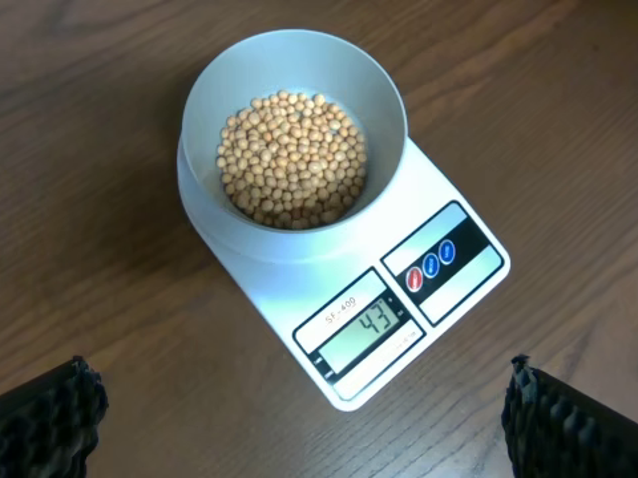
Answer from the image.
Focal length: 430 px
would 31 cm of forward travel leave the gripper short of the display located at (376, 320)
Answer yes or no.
no
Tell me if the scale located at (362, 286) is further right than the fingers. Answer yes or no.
yes
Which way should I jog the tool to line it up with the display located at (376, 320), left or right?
right
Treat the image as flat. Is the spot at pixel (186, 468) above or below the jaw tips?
below
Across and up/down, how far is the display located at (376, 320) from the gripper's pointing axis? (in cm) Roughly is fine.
right: 4 cm / down: 9 cm
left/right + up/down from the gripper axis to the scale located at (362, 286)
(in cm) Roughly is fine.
right: 3 cm / down: 7 cm
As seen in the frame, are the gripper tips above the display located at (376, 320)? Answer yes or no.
no
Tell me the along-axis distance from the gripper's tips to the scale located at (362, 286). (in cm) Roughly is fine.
~16 cm
